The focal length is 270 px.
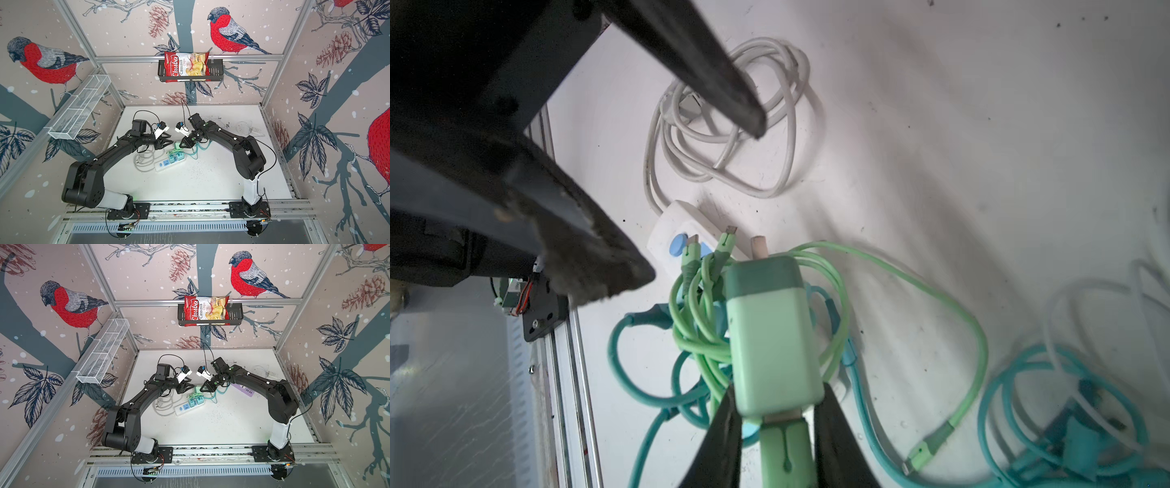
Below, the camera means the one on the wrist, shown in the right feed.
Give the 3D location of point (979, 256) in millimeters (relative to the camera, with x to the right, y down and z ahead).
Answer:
(125, 10, 170)

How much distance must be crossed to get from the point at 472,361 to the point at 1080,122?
0.689 m

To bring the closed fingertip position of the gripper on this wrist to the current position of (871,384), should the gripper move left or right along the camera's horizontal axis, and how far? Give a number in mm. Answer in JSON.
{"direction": "right", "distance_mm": 63}

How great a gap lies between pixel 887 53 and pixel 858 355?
0.218 m

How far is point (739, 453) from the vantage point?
0.226 ft

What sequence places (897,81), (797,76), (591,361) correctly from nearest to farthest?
(897,81) → (797,76) → (591,361)

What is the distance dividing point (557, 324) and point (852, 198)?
35.9 cm

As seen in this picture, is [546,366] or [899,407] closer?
[899,407]

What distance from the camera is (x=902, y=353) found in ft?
0.584

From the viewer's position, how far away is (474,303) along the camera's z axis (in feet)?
1.348

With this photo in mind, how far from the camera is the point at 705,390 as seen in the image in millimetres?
123

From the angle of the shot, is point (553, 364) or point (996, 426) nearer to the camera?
point (996, 426)

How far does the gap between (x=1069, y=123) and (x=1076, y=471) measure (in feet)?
0.569

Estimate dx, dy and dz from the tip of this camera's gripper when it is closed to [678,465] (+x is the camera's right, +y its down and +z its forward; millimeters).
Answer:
(-82, 127, 135)

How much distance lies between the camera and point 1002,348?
0.159 m

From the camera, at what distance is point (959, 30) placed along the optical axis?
0.200m

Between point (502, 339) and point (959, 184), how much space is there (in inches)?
21.54

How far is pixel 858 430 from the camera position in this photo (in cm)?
18.0

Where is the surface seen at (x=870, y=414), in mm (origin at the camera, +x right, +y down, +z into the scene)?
(60, 107, 179)

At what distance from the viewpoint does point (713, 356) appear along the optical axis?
0.108 m

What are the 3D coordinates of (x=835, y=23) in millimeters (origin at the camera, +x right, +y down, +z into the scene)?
(50, -180, 244)

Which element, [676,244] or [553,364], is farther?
[553,364]

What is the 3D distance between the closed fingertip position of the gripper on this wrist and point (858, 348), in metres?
0.112

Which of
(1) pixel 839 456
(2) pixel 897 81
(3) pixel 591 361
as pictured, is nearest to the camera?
(1) pixel 839 456

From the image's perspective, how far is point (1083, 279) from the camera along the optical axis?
5.89 inches

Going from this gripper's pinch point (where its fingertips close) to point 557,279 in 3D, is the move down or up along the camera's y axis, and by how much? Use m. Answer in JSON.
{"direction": "up", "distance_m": 0.042}

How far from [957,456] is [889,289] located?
0.095m
